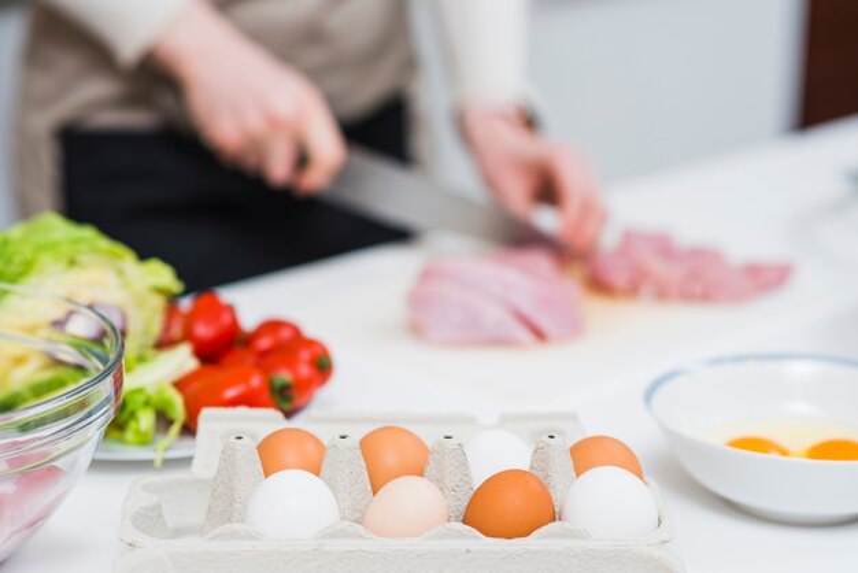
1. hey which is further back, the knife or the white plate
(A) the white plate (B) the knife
B
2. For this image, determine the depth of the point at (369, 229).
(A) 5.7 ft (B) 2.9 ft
A
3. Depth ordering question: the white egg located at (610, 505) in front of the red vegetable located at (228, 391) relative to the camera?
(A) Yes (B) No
A
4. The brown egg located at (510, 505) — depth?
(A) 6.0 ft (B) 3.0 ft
B
